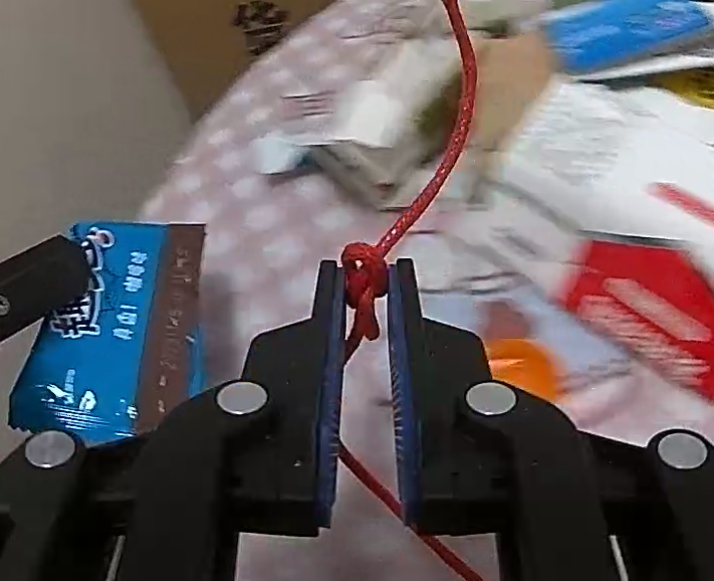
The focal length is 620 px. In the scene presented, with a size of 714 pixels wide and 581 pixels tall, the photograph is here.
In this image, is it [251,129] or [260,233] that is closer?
[260,233]

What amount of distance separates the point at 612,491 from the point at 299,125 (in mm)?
251

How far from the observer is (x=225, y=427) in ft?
0.265

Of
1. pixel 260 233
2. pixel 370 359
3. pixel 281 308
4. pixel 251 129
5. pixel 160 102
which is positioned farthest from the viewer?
pixel 160 102

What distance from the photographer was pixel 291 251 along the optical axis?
24.4 cm

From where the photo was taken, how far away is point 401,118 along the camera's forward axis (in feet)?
0.674

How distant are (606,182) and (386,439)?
10.1cm

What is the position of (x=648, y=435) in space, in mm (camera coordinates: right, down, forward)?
(81, 46, 161)

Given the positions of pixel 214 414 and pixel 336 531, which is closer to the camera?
pixel 214 414

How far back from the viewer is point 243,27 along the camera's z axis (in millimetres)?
946

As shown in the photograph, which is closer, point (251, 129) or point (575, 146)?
point (575, 146)

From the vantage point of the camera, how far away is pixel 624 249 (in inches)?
6.63

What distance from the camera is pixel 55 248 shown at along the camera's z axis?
0.539 ft

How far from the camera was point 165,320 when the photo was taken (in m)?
0.181

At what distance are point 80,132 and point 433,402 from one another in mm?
952

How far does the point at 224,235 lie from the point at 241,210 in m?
0.015

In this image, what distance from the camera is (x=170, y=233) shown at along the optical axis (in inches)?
7.91

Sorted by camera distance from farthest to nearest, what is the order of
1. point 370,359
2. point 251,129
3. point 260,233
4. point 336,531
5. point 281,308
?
point 251,129, point 260,233, point 281,308, point 370,359, point 336,531

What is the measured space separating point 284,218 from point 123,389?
0.383ft

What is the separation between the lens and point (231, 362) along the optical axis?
22.0cm

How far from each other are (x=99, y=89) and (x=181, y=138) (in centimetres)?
23.5

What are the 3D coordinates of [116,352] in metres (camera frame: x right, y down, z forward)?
(-0.068, 0.020, 0.168)

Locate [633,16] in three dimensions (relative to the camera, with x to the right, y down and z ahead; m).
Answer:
(0.100, -0.093, 0.190)
